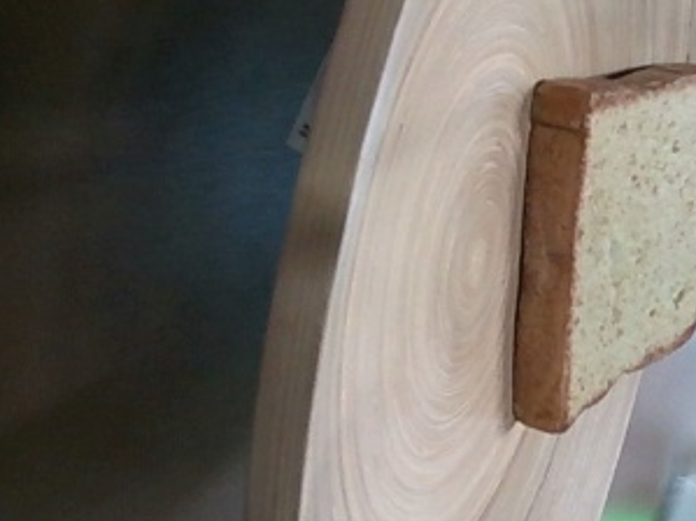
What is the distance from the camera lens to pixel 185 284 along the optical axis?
8.21 inches

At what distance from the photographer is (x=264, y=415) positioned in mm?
118

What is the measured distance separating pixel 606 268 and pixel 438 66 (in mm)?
101

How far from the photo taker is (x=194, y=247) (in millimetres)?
208

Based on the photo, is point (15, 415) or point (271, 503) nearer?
point (271, 503)

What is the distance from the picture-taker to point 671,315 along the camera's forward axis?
310 mm

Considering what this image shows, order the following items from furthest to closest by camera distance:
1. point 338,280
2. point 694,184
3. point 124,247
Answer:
point 694,184 → point 124,247 → point 338,280

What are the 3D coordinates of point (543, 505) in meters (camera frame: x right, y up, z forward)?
(0.064, -0.081, 0.297)

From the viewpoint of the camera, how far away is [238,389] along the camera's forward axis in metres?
0.237

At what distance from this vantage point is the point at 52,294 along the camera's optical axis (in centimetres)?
17.2

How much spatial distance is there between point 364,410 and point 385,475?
2.3 cm

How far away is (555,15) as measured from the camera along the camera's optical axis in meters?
0.228

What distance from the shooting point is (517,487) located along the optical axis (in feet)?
0.915

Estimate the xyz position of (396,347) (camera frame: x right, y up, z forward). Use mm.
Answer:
(10, -19, 195)

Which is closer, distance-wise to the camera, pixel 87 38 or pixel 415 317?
pixel 87 38

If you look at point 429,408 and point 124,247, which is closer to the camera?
point 124,247

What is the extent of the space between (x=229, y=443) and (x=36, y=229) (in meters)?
0.095

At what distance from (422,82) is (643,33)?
0.134 metres

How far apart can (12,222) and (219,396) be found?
0.085m

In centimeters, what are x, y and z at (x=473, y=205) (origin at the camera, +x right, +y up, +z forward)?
(3.0, 1.3, 21.7)

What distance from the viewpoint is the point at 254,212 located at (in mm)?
227

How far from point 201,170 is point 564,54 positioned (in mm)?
104

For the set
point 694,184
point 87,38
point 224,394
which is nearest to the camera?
point 87,38
